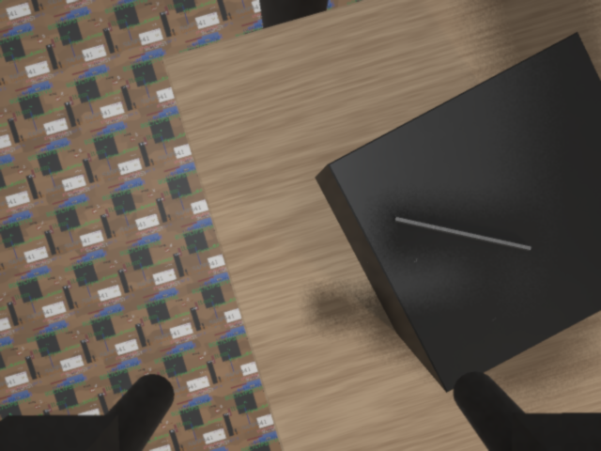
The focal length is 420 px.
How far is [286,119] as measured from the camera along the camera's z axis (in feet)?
0.954

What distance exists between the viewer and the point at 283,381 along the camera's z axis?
300 millimetres

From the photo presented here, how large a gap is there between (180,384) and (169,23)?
1.000m

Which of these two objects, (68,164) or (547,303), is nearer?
(547,303)

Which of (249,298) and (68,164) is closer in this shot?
(249,298)

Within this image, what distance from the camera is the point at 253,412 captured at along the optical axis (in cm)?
121.3

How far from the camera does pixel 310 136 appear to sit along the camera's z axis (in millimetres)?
292

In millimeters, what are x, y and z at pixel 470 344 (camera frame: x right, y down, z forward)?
(81, 57, 203)

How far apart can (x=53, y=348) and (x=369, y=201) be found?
1.277m

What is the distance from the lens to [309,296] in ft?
0.975

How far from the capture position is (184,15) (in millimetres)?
1154

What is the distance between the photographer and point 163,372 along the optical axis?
1200mm

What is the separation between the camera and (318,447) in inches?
11.92

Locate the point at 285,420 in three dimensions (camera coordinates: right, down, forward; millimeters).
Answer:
(-11, 138, 301)

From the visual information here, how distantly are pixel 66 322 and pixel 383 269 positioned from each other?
1231mm

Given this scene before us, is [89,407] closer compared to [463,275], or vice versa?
[463,275]

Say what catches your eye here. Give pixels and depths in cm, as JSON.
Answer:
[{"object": "box", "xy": [491, 185], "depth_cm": 19.9}]
